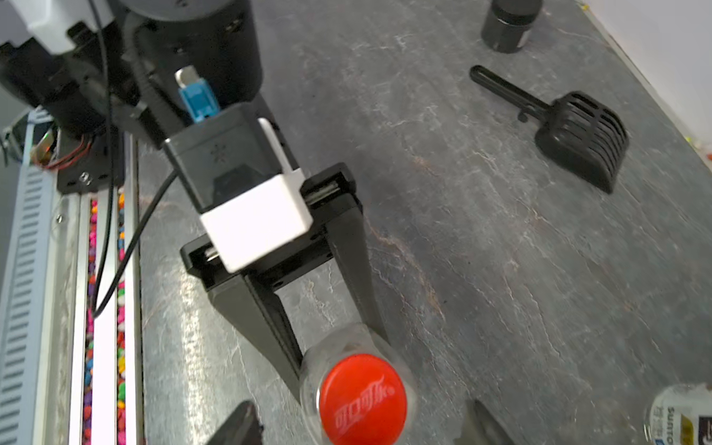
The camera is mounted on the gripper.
Q: Give the depth of the surface at <183, 290> relative to the camera. Use centimetres.
A: 37.6 centimetres
Q: I'm trying to figure out if the surface at <291, 55> or the surface at <203, 422> is closer to the camera. Which?
A: the surface at <203, 422>
Q: How far is the surface at <580, 56> from where the picture was taken? Use centimetres.
A: 53.4 centimetres
Q: Depth estimate for the surface at <211, 11>, please. Use centimetres.
A: 16.1 centimetres
Q: The surface at <114, 306> and the surface at <444, 85>: which is further from the camera?
A: the surface at <444, 85>
Q: dist the surface at <580, 56> to the surface at <203, 422>? Use centimetres.
A: 66.1 centimetres
